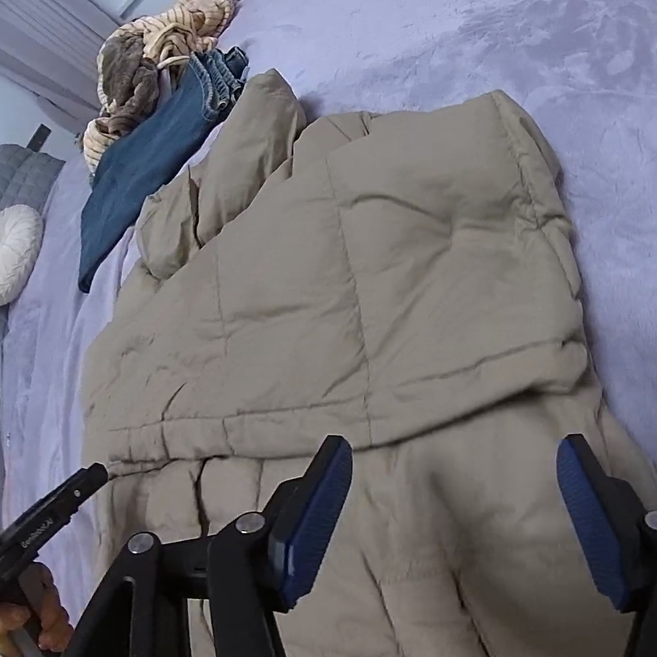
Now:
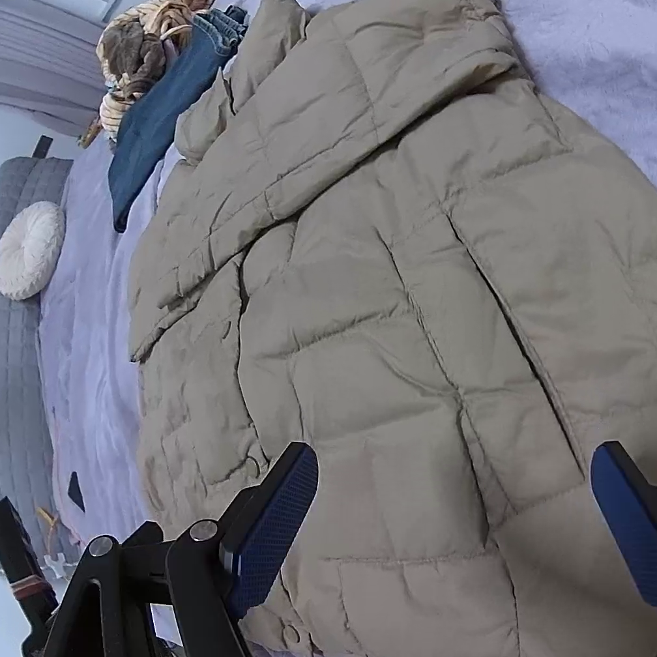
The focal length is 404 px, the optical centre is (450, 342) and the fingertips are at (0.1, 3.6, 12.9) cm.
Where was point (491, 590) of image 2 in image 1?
out of view
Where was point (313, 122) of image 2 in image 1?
[286, 349]
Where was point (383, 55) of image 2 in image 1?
[391, 262]
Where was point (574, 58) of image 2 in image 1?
out of view
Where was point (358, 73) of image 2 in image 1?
[351, 283]
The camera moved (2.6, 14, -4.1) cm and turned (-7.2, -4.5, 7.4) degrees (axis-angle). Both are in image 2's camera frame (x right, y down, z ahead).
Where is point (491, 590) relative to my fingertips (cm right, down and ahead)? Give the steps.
Match in image 1: out of view, so can't triangulate
Depth by eye ≈ 16.0 cm
Right of the camera ≈ 1.9 cm
Down from the camera ≈ 11.5 cm
Offset = (right, down, depth) - fingertips = (1.9, 11.5, 16.0) - (0.1, 3.6, 12.9) = (1.8, 7.9, 3.1) cm
Between the fingers? no
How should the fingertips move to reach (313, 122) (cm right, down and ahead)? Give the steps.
Match in image 1: (286, 349)
Lens distortion: too large to triangulate
Depth by eye ≈ 23.7 cm
Right of the camera ≈ -9.5 cm
Down from the camera ≈ -15.2 cm
Offset = (right, down, depth) - fingertips = (-9.5, -15.2, 23.7) - (0.1, 3.6, 12.9) = (-9.6, -18.8, 10.8) cm
Between the fingers? no
